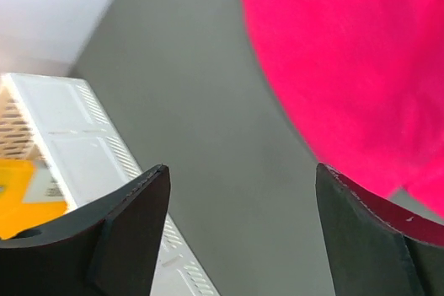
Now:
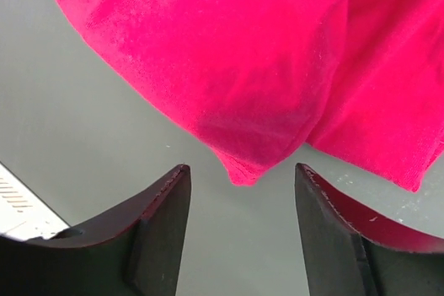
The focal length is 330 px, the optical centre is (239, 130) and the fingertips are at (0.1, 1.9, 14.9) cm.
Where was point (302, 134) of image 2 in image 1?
[401, 180]
